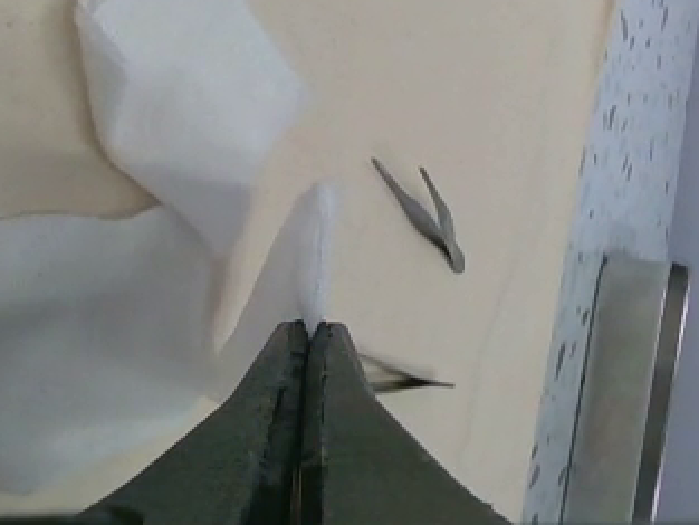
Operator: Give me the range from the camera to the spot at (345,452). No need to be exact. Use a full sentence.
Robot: The photo places the spot at (345,452) at a depth of 91 millimetres.
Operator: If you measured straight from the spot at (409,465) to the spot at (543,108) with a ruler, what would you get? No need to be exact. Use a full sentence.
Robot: Measured in 3D, the distance from the spot at (409,465) to the spot at (543,108) is 339 millimetres.
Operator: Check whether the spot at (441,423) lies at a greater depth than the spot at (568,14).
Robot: no
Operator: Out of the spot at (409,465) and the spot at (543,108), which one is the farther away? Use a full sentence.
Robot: Between the spot at (409,465) and the spot at (543,108), the one lying at greater depth is the spot at (543,108).
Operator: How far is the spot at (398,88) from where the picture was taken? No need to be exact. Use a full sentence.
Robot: The spot at (398,88) has a depth from the camera of 267 millimetres.
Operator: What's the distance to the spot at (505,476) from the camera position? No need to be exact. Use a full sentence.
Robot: Seen from the camera, the spot at (505,476) lies at a depth of 443 millimetres.
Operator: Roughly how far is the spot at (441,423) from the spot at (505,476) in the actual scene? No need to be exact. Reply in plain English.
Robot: Straight-line distance, the spot at (441,423) to the spot at (505,476): 112 millimetres.
